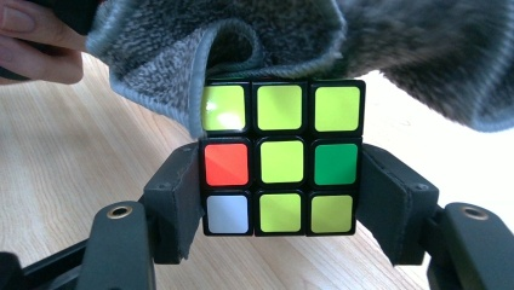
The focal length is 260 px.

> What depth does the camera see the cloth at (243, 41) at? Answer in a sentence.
The cloth at (243, 41) lies at roughly 0.110 m from the camera.
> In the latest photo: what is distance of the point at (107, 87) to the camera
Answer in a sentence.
The point at (107, 87) has a depth from the camera of 0.260 m.
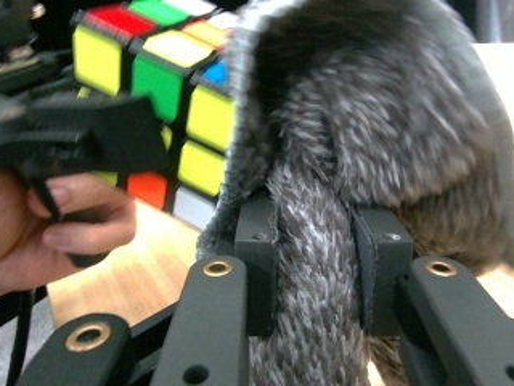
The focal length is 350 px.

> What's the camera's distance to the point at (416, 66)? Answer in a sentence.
Seen from the camera, the point at (416, 66) lies at a depth of 0.076 m.
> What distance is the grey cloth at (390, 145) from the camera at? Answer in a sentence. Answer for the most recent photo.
The z-distance from the camera to the grey cloth at (390, 145) is 0.082 m.
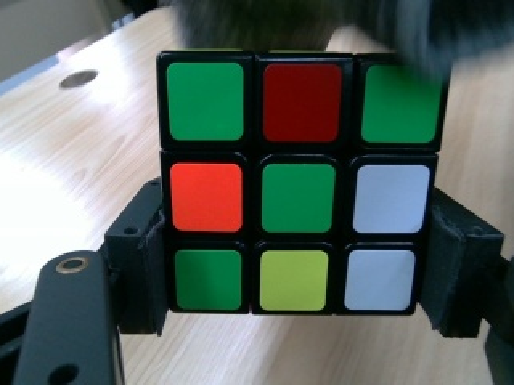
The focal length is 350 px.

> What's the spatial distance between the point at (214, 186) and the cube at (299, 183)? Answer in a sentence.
Going straight from the point at (214, 186) to the cube at (299, 183) covers 0.020 m.
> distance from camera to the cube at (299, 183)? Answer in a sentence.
The estimated depth of the cube at (299, 183) from the camera is 0.080 m.
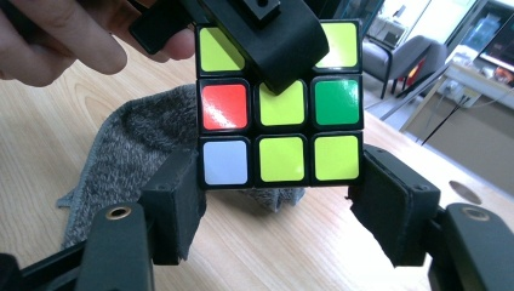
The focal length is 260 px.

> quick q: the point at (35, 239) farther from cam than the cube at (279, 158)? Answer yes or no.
yes
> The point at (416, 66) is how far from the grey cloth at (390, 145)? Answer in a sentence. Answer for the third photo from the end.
Measured in 3D, the distance from the grey cloth at (390, 145) to the point at (416, 66) is 0.018 m.
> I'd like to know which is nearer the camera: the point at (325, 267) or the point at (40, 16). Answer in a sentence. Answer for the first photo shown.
The nearer to the camera, of the point at (325, 267) and the point at (40, 16), is the point at (40, 16).
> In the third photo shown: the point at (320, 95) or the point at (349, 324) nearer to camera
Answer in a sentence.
From the camera's viewpoint, the closer of the point at (320, 95) and the point at (349, 324) is the point at (320, 95).
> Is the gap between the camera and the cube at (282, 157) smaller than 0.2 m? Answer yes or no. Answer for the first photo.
yes
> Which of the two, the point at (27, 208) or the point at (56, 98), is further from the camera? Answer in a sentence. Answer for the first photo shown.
In terms of distance to the camera, between the point at (27, 208) and the point at (56, 98) the larger belongs to the point at (56, 98).
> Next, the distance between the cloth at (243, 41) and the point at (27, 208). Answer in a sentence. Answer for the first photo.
The segment joining the cloth at (243, 41) and the point at (27, 208) has a length of 0.172 m.
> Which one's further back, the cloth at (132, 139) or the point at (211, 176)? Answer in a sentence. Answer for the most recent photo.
As for the cloth at (132, 139) and the point at (211, 176), the farther away is the cloth at (132, 139).
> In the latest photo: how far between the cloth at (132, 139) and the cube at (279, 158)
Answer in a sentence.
The cloth at (132, 139) and the cube at (279, 158) are 0.191 m apart.
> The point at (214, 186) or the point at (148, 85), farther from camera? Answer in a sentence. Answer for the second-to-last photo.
Between the point at (214, 186) and the point at (148, 85), the more distant from the lens is the point at (148, 85).
